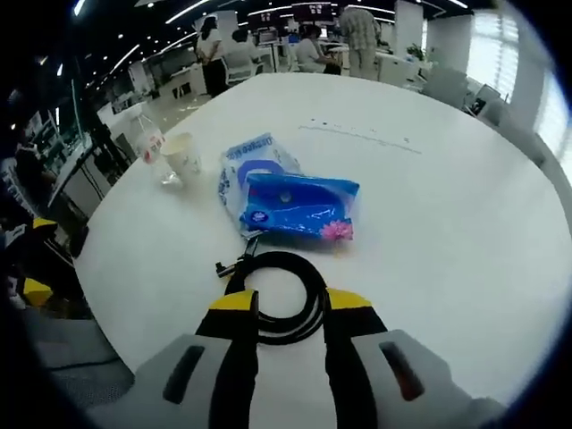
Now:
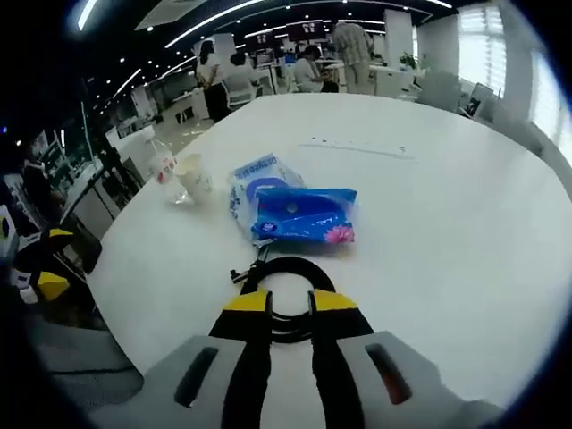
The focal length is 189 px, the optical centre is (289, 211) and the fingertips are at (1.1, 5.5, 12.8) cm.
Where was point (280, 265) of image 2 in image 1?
[269, 260]
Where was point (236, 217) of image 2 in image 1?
[225, 203]
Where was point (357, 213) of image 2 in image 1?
[357, 208]
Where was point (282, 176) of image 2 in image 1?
[277, 159]
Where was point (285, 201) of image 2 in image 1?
[278, 189]
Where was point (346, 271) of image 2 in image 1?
[341, 270]
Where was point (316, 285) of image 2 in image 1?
[307, 283]
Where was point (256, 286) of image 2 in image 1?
[242, 282]
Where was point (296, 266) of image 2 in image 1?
[287, 262]
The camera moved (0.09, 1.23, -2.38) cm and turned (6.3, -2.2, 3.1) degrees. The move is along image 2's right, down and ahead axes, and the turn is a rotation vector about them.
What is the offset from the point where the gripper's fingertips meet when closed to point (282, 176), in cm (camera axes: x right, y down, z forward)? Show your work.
Same point in image 1: (277, 159)
Lens distortion: small
Without the rotation = (277, 159) rotated by (-6.3, 2.2, -3.1) degrees = (282, 181)
Parallax in y = 181 − 176 = 5 px, too small to triangulate
Estimated depth ≈ 34.3 cm
Right of the camera = (x − centre x) × depth ÷ focal length = (282 − 289) × 34.3 ÷ 189 = -1.3 cm
Down from the camera = (y − centre y) × depth ÷ focal length = (176 − 211) × 34.3 ÷ 189 = -6.4 cm
From the fingertips = (right, down, depth) − fingertips = (-1.3, -6.4, 34.3) − (1.1, 5.5, 12.8) = (-2.4, -11.9, 21.5) cm
Between the fingers? no
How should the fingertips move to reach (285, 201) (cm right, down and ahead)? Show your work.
Same point in image 1: (278, 189)
Lens distortion: small
Without the rotation = (278, 189) rotated by (-6.3, 2.2, -3.1) degrees = (285, 210)
Parallax in y = 210 − 201 = 9 px, too small to triangulate
Estimated depth ≈ 24.6 cm
Right of the camera = (x − centre x) × depth ÷ focal length = (285 − 289) × 24.6 ÷ 189 = -0.5 cm
Down from the camera = (y − centre y) × depth ÷ focal length = (201 − 211) × 24.6 ÷ 189 = -1.3 cm
From the fingertips = (right, down, depth) − fingertips = (-0.5, -1.3, 24.6) − (1.1, 5.5, 12.8) = (-1.6, -6.8, 11.8) cm
Between the fingers? no
